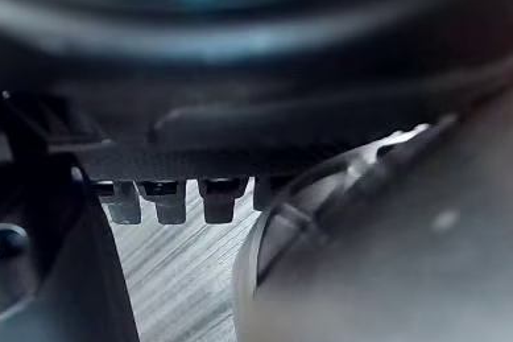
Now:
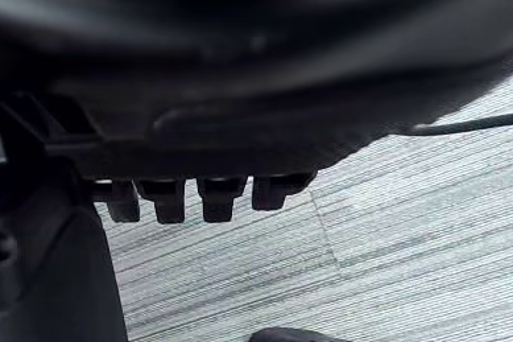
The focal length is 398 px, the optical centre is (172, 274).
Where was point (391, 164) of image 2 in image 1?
hidden
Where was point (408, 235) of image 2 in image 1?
hidden
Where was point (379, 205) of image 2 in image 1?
hidden
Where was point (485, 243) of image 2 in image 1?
hidden
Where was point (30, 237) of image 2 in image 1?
on the gripper
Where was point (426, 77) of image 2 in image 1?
on the gripper
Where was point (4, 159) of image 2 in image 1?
on the gripper
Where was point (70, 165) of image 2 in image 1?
on the gripper
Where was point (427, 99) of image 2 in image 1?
on the gripper
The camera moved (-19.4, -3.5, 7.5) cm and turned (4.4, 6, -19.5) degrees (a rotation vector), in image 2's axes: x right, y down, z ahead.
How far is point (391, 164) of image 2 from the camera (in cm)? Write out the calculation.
Match in image 1: hidden, so can't triangulate
Depth: about 57.2 cm
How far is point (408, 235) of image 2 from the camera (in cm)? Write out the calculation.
Match in image 1: hidden, so can't triangulate
Depth: about 54.8 cm
